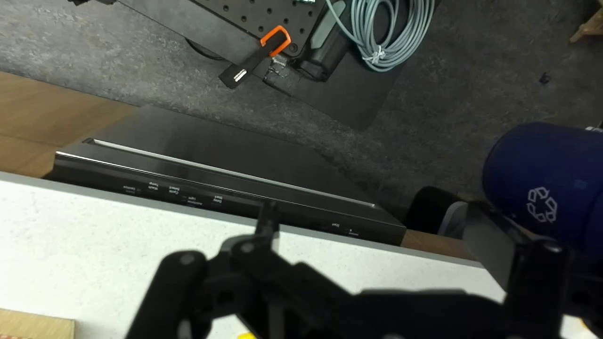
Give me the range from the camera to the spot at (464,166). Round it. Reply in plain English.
Approximately 166 cm.
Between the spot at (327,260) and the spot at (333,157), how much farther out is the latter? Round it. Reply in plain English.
91 cm, approximately.
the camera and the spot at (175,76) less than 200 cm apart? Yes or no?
yes
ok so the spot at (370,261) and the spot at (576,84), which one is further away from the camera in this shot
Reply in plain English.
The spot at (576,84) is the farther one.
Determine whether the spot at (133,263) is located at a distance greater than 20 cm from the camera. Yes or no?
yes
